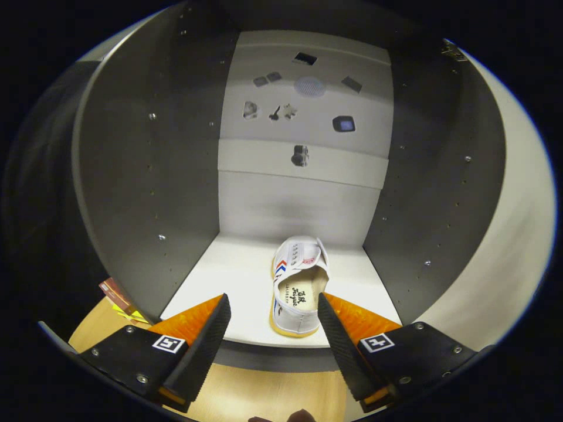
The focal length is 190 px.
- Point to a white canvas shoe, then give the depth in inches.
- (299, 287), 11 in
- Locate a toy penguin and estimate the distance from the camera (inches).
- I can't answer that: there isn't a toy penguin in the photo.
